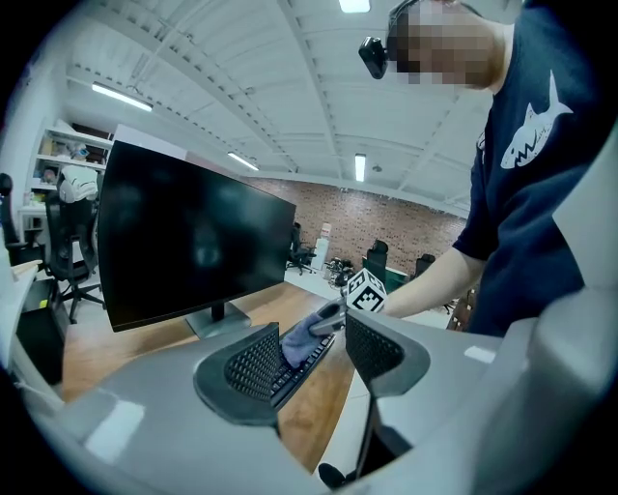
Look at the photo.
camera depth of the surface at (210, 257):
33.4cm
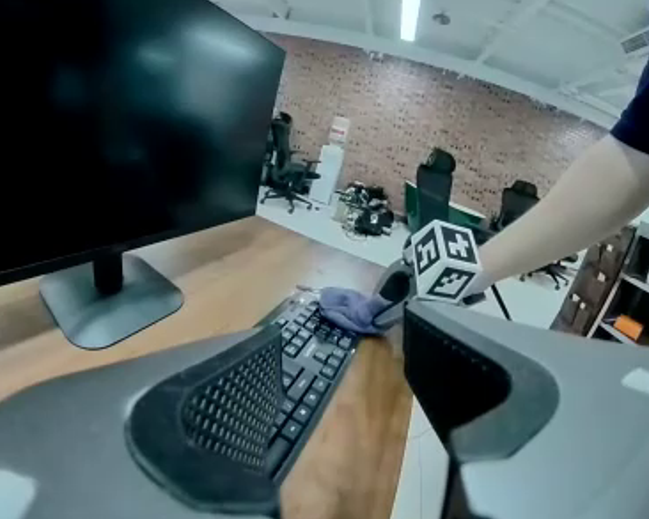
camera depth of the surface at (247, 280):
52.8cm
